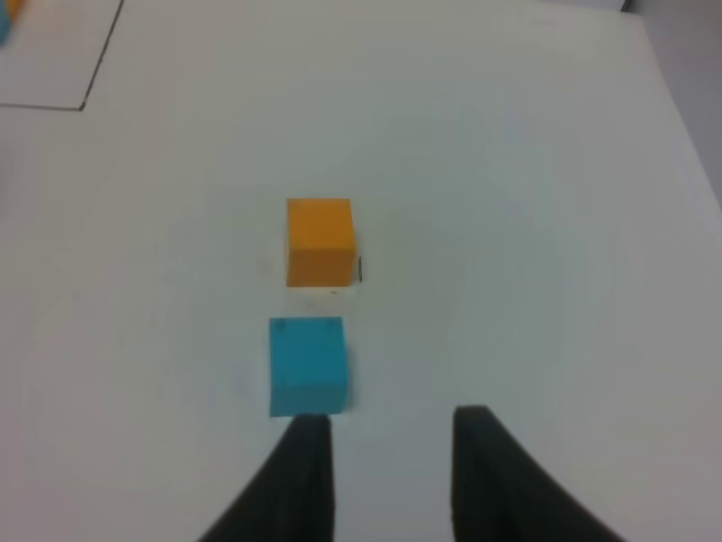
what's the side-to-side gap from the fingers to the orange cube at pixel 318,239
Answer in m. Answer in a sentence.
The left-right offset of the orange cube at pixel 318,239 with respect to the end effector is 0.020 meters to the left.
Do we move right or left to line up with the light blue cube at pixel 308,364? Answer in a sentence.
Horizontally, the light blue cube at pixel 308,364 is offset from the gripper to the left.
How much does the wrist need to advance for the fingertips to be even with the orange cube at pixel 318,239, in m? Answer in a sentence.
For the fingertips to be even with the orange cube at pixel 318,239, the arm must advance 0.287 meters.
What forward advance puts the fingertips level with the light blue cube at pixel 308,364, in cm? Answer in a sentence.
Measured along the approach axis, the fingertips are short of the light blue cube at pixel 308,364 by 21.8 centimeters.
